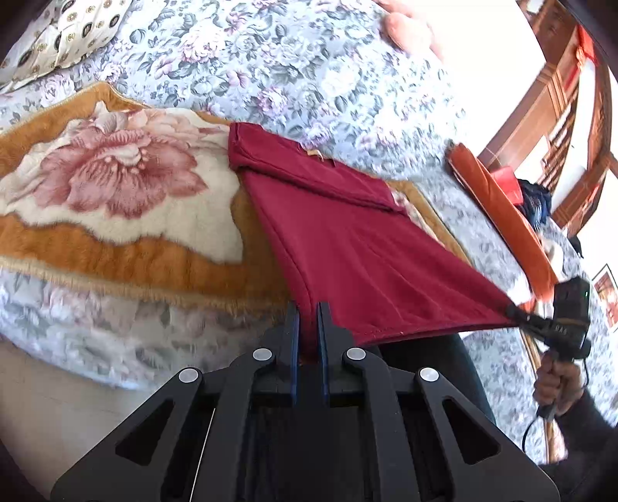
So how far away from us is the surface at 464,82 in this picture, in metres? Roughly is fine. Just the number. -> 0.59
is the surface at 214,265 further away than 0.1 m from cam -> Yes
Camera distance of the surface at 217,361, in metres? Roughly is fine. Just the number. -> 0.23
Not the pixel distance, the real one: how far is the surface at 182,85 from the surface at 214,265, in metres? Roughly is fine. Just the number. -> 0.49
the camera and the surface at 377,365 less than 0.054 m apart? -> No
